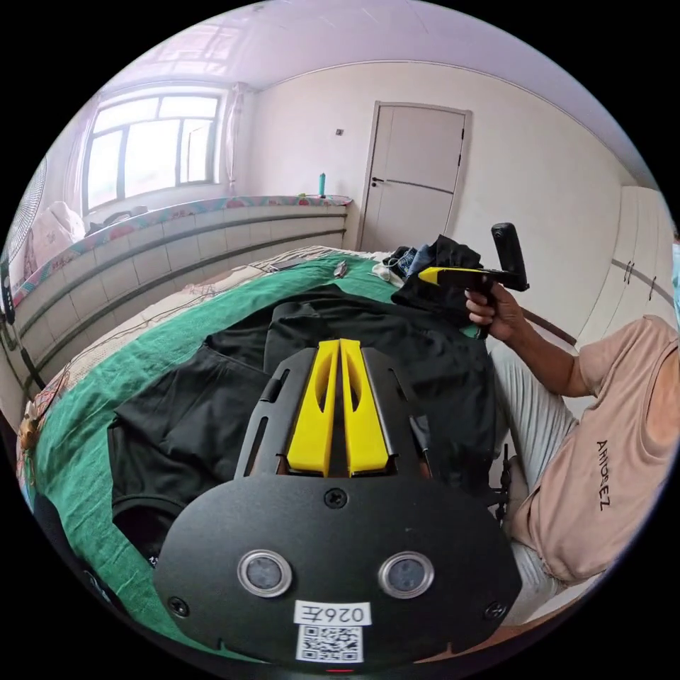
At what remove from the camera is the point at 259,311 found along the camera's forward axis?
495 millimetres

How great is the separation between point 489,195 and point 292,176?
2.596 metres

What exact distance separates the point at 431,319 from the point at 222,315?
591 millimetres

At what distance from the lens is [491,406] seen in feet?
1.125

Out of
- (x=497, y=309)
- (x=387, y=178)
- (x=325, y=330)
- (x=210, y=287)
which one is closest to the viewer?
(x=497, y=309)

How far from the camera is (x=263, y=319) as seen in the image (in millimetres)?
486

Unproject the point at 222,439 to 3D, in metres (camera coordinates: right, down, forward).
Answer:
(-0.175, 0.134, 0.240)

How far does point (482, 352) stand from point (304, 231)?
199.9cm

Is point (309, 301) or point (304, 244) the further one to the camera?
point (304, 244)

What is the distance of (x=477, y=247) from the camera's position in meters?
1.734

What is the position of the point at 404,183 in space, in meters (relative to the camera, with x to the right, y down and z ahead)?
(0.699, -1.850, 1.745)

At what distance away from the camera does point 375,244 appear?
7.694 feet

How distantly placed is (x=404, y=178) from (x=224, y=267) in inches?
83.18

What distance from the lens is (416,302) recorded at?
587 mm

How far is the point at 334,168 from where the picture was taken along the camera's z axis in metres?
1.977

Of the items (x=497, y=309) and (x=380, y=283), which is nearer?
(x=497, y=309)

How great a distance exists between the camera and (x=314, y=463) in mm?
61

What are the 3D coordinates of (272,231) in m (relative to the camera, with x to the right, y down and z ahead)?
(-0.626, -1.016, 1.525)

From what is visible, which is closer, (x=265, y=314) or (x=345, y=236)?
(x=265, y=314)

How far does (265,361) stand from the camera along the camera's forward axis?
0.385 meters

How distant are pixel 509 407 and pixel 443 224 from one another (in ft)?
7.199

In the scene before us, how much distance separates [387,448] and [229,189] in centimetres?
386.0

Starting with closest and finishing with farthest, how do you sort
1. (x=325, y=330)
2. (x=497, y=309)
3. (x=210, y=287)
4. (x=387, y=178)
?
(x=497, y=309) → (x=325, y=330) → (x=210, y=287) → (x=387, y=178)
